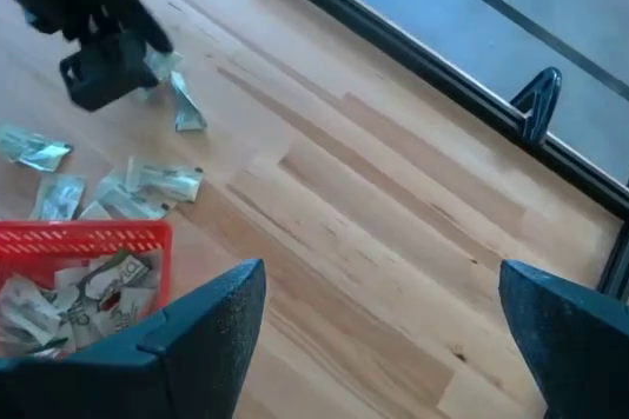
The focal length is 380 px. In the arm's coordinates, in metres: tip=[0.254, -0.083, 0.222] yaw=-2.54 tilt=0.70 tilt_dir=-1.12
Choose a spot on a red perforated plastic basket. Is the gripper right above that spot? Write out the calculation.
Red perforated plastic basket: at (27, 248)
Going straight down, the gripper lands at: (328, 318)
Offset right in the image ≈ -0.233 m
Offset up in the image ≈ 0.046 m
Image right, in the arm's axes = (cos(yaw), sin(yaw)) = (cos(-2.54), sin(-2.54)) = (-0.824, -0.566)
Image up, in the arm's axes = (-sin(yaw), cos(yaw)) = (0.566, -0.824)
Move = offset right × image right + offset up × image up = -0.233 × (-0.824, -0.566) + 0.046 × (0.566, -0.824) = (0.218, 0.094) m
New position = tip + move = (0.254, -0.083) + (0.218, 0.094) = (0.472, 0.011) m
Distance to move = √(0.218² + 0.094²) = 0.237 m
Lined up (within 0.02 m)? 0.237 ≥ 0.02, so no
